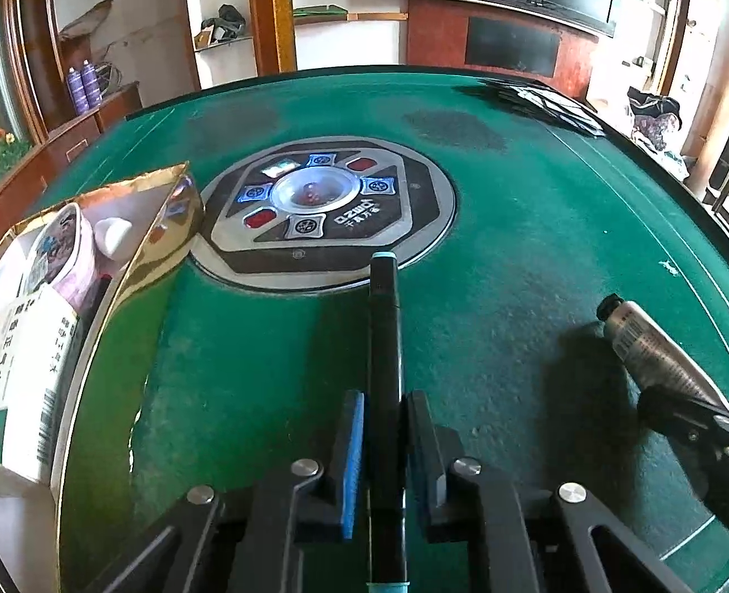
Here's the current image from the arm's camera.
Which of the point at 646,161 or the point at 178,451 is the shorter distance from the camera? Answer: point at 178,451
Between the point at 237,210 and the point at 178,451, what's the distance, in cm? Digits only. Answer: 16.2
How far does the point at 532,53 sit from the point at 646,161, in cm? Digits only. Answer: 149.7
